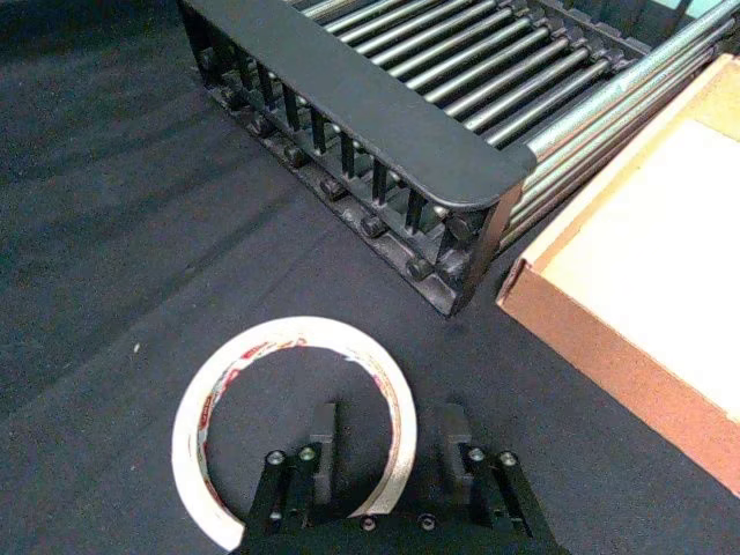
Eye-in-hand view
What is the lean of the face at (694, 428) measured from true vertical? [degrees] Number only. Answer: 0
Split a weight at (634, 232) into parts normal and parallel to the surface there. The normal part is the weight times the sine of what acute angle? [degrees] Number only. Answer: 89
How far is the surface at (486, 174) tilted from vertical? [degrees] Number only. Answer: 88
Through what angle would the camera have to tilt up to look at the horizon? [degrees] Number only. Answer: 57
